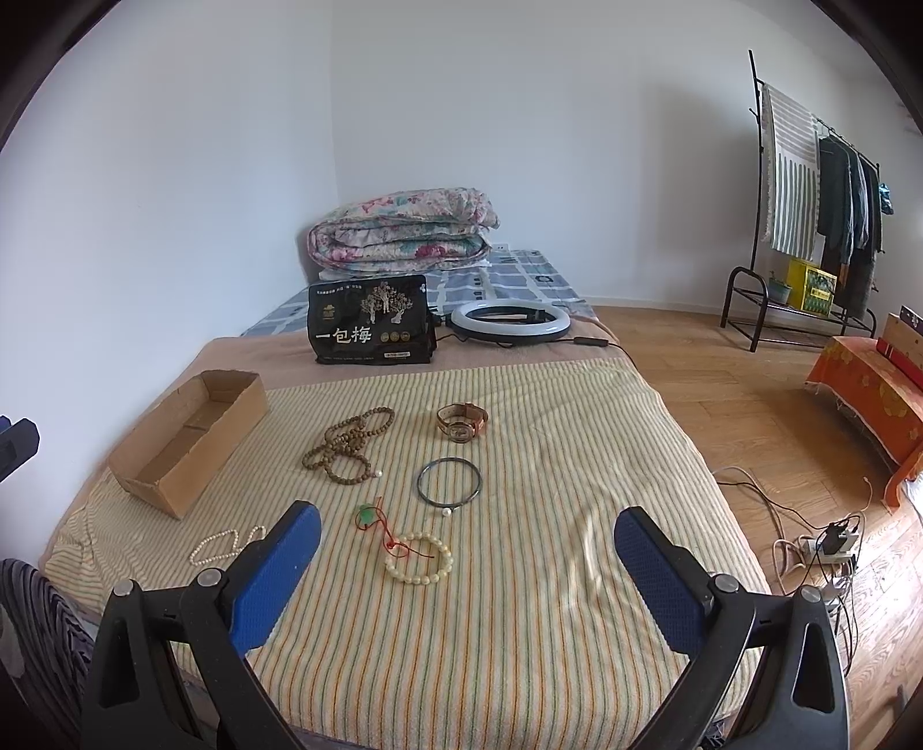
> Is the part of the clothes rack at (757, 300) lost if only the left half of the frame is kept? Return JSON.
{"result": "yes"}
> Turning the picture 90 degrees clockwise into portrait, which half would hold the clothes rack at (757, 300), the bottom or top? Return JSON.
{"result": "bottom"}
